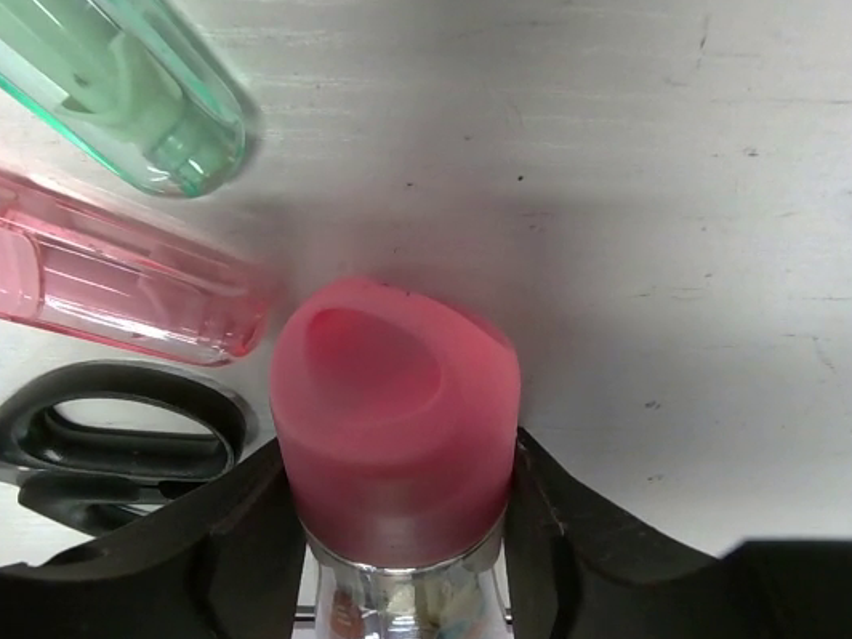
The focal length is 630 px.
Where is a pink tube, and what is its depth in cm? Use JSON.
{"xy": [21, 253], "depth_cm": 10.0}
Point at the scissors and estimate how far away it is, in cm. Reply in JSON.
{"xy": [90, 478], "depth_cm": 15.4}
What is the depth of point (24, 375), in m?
0.14
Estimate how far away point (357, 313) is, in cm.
11.0
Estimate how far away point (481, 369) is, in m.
0.11
